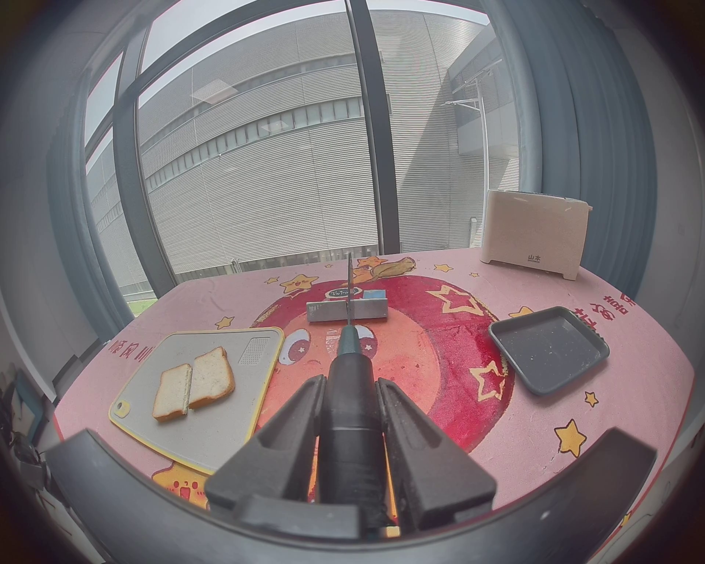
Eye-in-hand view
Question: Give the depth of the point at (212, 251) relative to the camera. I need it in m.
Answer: 0.951

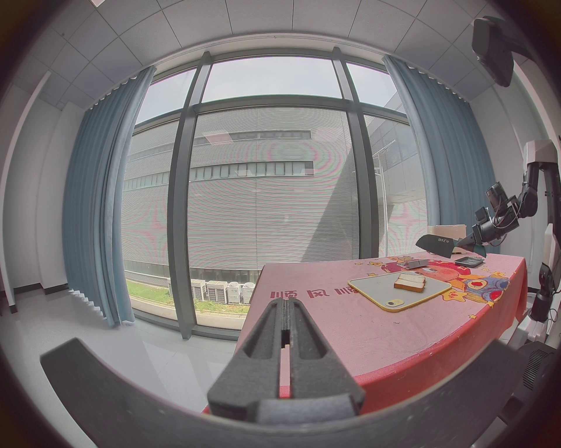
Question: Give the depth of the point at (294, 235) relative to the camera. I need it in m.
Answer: 1.133

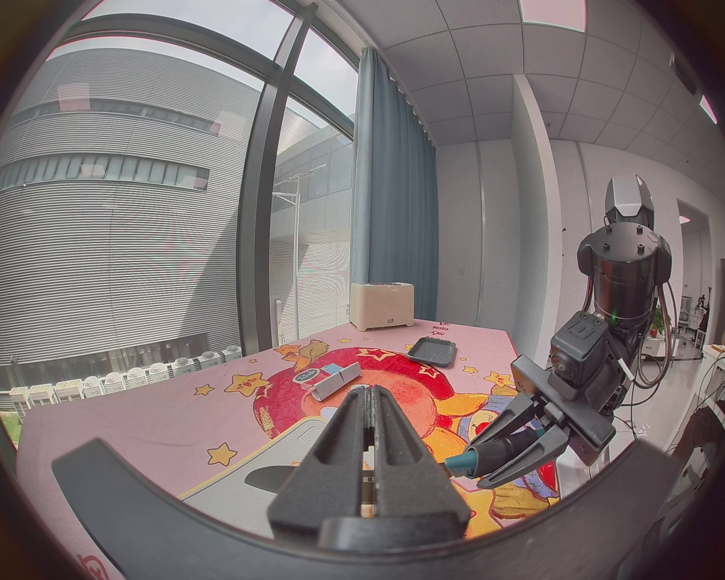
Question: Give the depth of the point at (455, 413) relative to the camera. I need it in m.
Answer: 0.260

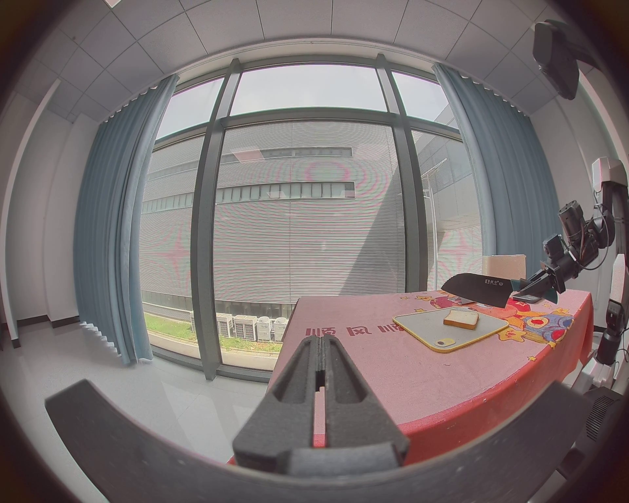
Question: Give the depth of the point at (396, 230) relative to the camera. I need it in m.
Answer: 1.127

